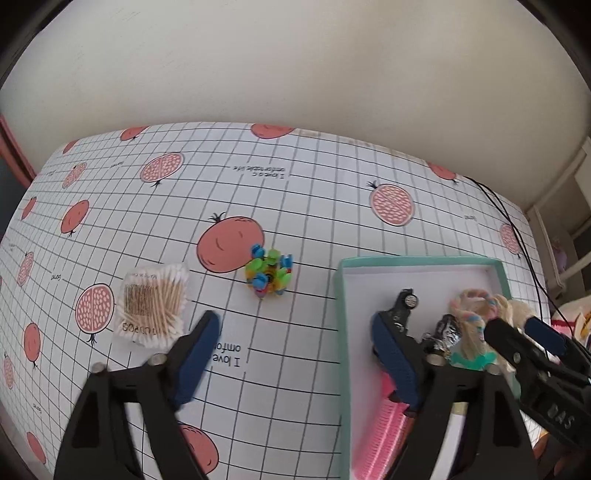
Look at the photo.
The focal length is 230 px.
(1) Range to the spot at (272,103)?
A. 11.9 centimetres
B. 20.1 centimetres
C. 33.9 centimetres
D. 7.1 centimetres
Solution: C. 33.9 centimetres
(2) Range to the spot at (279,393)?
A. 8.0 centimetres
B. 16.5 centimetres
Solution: B. 16.5 centimetres
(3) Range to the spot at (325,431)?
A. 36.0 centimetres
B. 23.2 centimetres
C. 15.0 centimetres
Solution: C. 15.0 centimetres
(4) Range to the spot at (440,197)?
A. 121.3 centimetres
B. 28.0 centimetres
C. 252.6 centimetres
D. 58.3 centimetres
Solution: B. 28.0 centimetres
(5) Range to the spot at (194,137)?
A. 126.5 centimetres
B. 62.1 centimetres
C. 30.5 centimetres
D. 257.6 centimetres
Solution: C. 30.5 centimetres
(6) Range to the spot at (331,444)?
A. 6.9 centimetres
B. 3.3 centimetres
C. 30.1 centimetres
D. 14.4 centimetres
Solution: D. 14.4 centimetres
